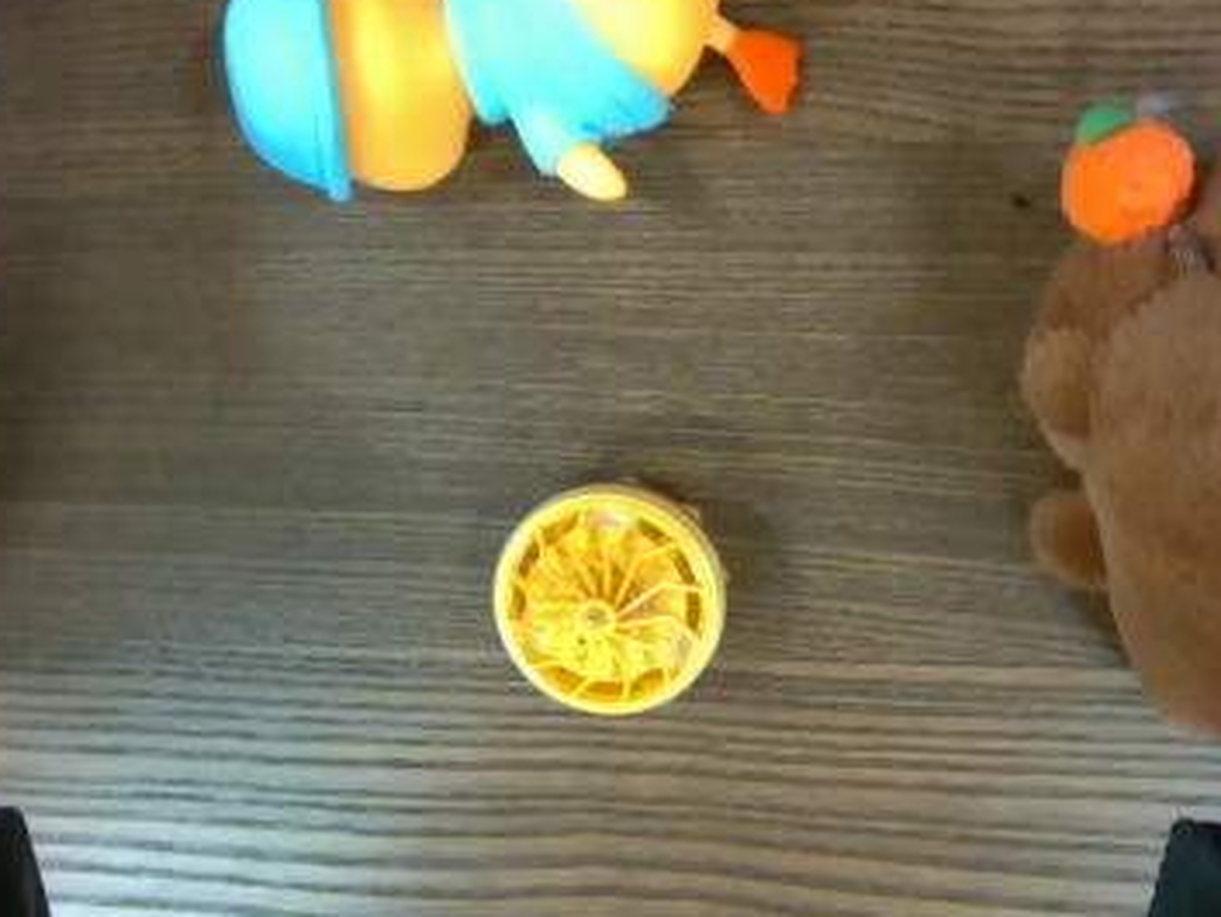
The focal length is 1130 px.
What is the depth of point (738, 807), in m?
0.273
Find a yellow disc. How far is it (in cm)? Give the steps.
Position in the image: (610, 569)
Endpoints: (496, 600), (724, 600)
Size in the image = 724 − 496 = 228 px
Real size ≈ 5.1 cm
Distance from the camera = focal length × real size ÷ size in the image = 1130 × 5.1 ÷ 228 = 25.3 cm
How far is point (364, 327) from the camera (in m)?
0.274
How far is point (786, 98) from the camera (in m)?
0.247
